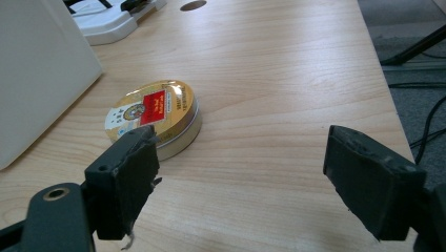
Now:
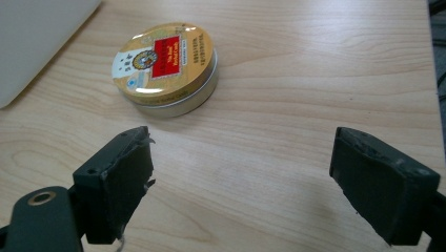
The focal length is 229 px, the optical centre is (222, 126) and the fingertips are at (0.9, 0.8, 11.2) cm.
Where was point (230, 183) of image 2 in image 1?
[215, 216]
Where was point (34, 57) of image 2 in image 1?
[38, 121]
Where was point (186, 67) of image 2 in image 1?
[170, 114]
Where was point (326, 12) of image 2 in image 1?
[292, 61]
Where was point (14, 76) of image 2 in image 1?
[17, 139]
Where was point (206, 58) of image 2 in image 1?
[188, 104]
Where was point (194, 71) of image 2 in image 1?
[177, 116]
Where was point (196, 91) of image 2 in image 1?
[180, 134]
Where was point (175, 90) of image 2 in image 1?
[160, 133]
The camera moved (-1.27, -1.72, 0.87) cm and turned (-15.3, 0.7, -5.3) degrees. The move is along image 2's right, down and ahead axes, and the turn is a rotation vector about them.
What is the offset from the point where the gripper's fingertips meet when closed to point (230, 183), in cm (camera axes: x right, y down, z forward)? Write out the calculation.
In image 1: (215, 216)
Lens distortion: small
With the camera's turn undone = (215, 216) rotated by (15.3, -0.7, 5.3) degrees = (208, 150)
Parallax in y = 150 - 183 = -33 px
Pixels from centre = 150 - 126 = 24 px
Depth = (focal length * move down - pixels from centre * move ahead) / parallax = (229 * (-1.72) - 24 * 0.87) / (-33) = (-393.88 - 20.88) / (-33) = -414.76 / (-33) = 12.6 cm
Right of the camera = (x - centre x) * depth / focal length = (230 - 222) * 12.6 / 229 = 0.4 cm
Down from the camera = (y - centre y) * depth / focal length = (183 - 126) * 12.6 / 229 = 3.1 cm
From the fingertips = (right, down, depth) - fingertips = (0.4, 3.1, 12.6) - (0.9, 0.8, 11.2) = (-0.5, 2.3, 1.4) cm
Would the fingertips close on that exact spot? no
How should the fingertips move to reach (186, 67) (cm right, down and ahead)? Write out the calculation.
In image 1: (170, 114)
Lens distortion: small
With the camera's turn undone = (170, 114) rotated by (15.3, -0.7, 5.3) degrees = (168, 45)
Parallax in y = 45 - 67 = -22 px
Pixels from centre = 45 - 126 = -81 px
Depth = (focal length * move down - pixels from centre * move ahead) / parallax = (229 * (-1.72) - (-81) * 0.87) / (-22) = (-393.88 - (-70.47)) / (-22) = -323.41 / (-22) = 14.7 cm
Right of the camera = (x - centre x) * depth / focal length = (186 - 222) * 14.7 / 229 = -2.3 cm
Down from the camera = (y - centre y) * depth / focal length = (67 - 126) * 14.7 / 229 = -3.8 cm
From the fingertips = (right, down, depth) - fingertips = (-2.3, -3.8, 14.7) - (0.9, 0.8, 11.2) = (-3.2, -4.6, 3.5) cm
Would the fingertips close on that exact spot? no
